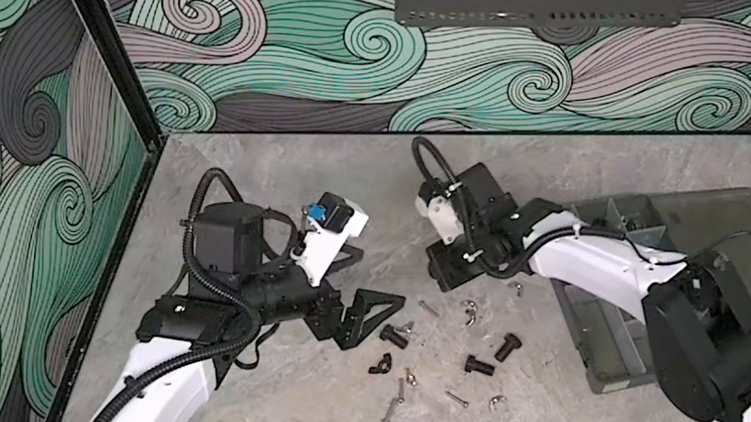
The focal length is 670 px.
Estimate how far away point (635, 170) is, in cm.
118.5
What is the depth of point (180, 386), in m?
0.52
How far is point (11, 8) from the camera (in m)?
0.88
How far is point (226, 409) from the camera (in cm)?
90.8
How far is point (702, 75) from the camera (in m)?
1.18
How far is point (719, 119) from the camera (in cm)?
125.6
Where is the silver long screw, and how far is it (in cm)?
(402, 382), 92.9 cm
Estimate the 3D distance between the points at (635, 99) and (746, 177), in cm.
23.8
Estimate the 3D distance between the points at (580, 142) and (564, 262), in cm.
59.0
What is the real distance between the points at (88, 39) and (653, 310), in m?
0.97
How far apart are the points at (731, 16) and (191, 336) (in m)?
0.96
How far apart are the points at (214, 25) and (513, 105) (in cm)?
54.0
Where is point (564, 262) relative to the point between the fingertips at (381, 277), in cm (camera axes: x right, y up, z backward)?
19.7, 2.8, 9.5
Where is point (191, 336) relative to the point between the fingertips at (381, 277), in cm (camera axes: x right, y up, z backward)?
-14.0, -2.0, 22.3
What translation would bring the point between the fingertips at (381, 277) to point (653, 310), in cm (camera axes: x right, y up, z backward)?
24.9, 0.1, 22.1
